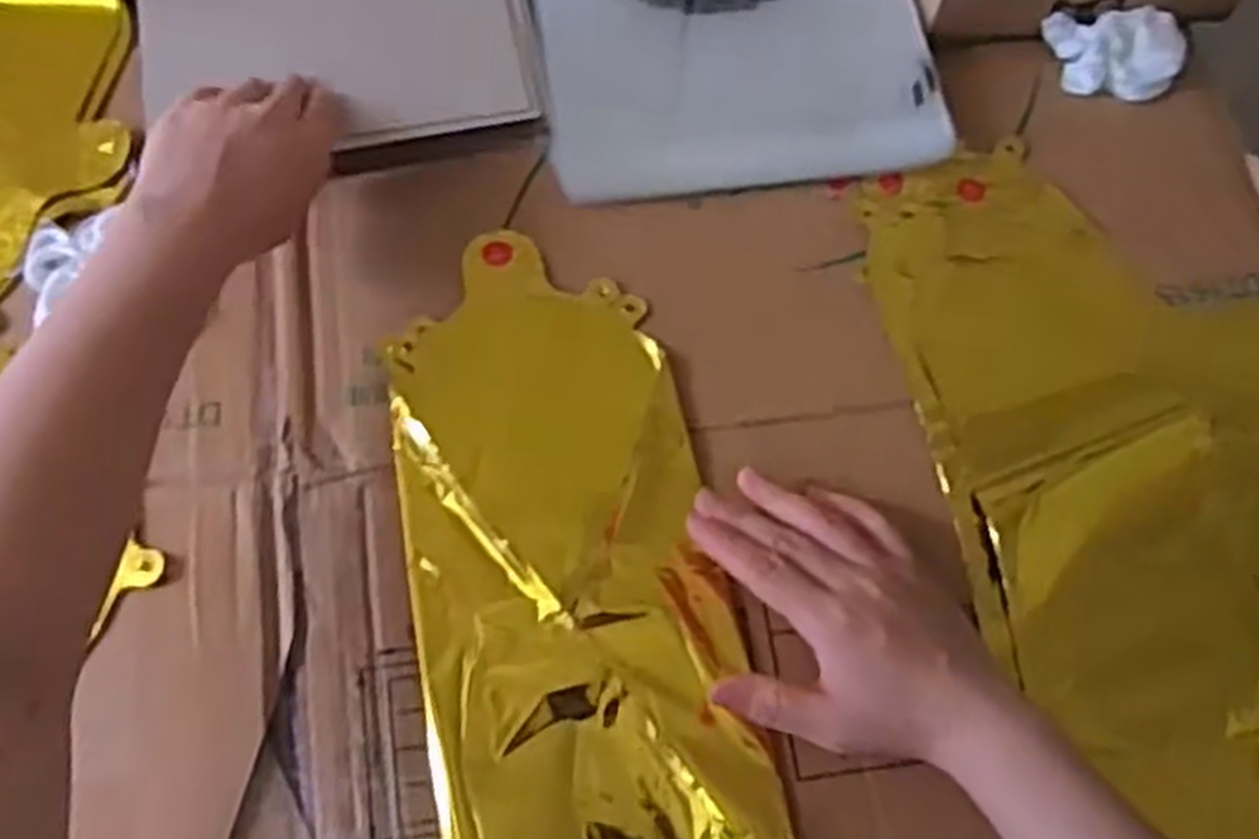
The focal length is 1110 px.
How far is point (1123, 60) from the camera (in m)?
0.588
